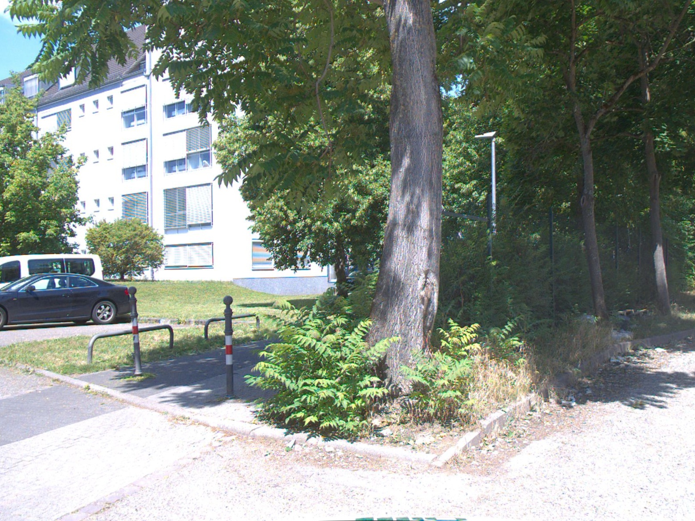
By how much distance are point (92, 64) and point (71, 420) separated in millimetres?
3484

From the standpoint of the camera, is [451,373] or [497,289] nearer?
[451,373]

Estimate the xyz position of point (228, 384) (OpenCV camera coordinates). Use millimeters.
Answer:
(-1358, 1350, 8056)

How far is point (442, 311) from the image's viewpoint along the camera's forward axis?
7.48 m

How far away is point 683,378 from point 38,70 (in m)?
8.15

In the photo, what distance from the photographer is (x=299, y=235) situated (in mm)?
22191

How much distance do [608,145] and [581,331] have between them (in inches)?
367

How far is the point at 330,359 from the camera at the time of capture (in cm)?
584

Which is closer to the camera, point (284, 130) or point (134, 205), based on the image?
point (284, 130)

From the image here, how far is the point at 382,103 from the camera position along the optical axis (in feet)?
22.6

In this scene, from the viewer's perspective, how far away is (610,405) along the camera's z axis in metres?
6.85

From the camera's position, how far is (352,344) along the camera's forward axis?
5.83 metres

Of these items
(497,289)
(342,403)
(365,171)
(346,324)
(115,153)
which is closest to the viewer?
(342,403)

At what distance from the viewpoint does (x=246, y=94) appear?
6.51 meters

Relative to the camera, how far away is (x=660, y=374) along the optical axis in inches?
333

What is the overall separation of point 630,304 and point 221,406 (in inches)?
496

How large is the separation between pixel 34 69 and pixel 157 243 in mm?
30942

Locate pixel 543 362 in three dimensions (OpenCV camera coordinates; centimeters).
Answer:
(209, 103, 741)

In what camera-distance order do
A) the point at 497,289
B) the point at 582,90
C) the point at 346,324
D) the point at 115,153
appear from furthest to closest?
the point at 115,153 > the point at 582,90 > the point at 497,289 > the point at 346,324

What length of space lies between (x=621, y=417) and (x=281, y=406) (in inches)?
121

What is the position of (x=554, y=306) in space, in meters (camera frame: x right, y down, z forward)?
(3.42, 0.72, 11.48)

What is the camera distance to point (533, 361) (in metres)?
7.42

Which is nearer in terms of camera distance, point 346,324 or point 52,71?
point 346,324
